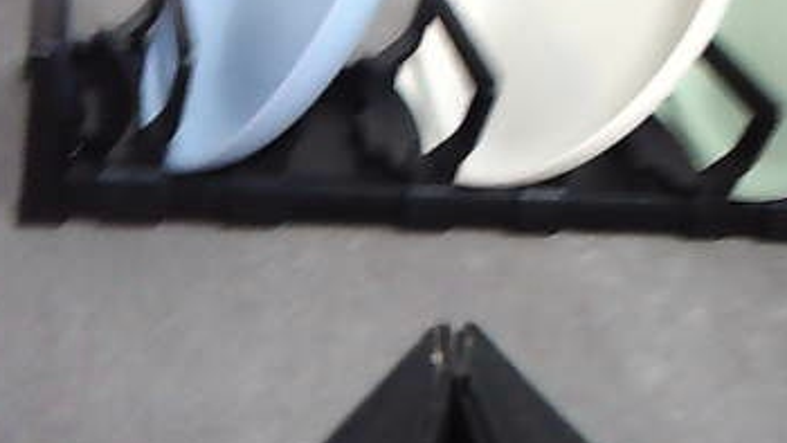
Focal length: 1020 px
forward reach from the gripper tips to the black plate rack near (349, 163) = 34 centimetres
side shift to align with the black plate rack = 5 centimetres left
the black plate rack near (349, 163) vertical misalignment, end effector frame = 10 centimetres down
